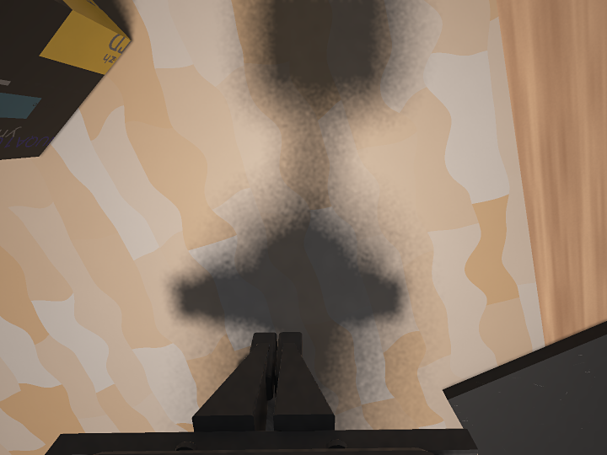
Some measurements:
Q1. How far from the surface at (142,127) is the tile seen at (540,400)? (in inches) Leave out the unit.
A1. 8.2

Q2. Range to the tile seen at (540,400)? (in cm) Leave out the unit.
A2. 14.2

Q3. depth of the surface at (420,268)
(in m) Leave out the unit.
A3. 0.130

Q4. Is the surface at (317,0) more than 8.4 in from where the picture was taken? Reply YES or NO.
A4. NO

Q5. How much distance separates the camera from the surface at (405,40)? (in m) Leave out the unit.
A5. 0.106

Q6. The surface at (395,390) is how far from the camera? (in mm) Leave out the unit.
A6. 149

